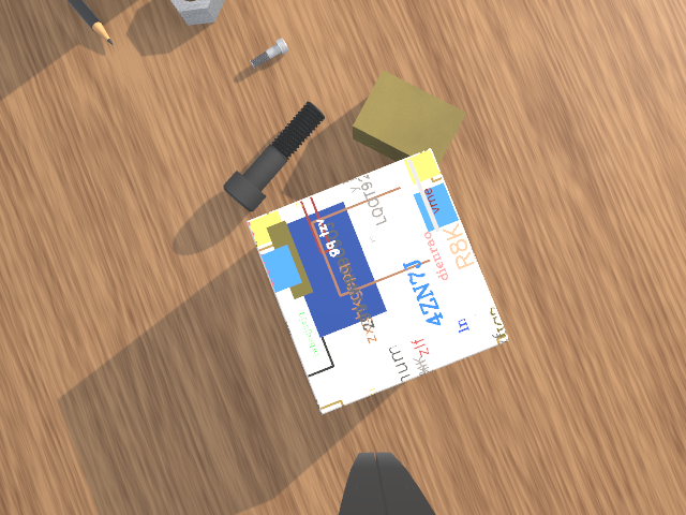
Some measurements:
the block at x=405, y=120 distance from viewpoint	28cm.
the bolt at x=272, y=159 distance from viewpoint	29cm.
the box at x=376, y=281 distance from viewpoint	23cm.
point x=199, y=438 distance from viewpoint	31cm.
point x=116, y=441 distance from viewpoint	31cm.
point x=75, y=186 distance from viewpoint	31cm.
